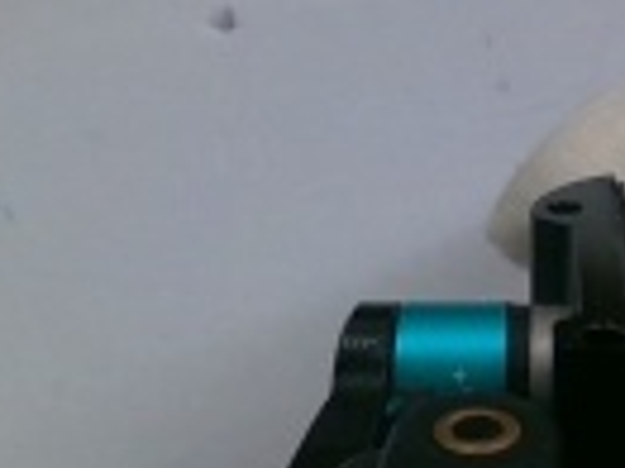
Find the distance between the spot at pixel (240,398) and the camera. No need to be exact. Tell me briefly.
Approximately 173mm.
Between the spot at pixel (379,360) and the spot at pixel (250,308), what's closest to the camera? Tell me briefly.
The spot at pixel (379,360).
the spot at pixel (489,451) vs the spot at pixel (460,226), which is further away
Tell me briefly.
The spot at pixel (460,226), by depth.
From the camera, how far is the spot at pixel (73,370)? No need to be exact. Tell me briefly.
178mm, roughly.
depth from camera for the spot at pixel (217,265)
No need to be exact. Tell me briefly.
Looks like 188mm.
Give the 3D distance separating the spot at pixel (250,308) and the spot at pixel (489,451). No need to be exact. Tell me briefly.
Best guess: 116mm.
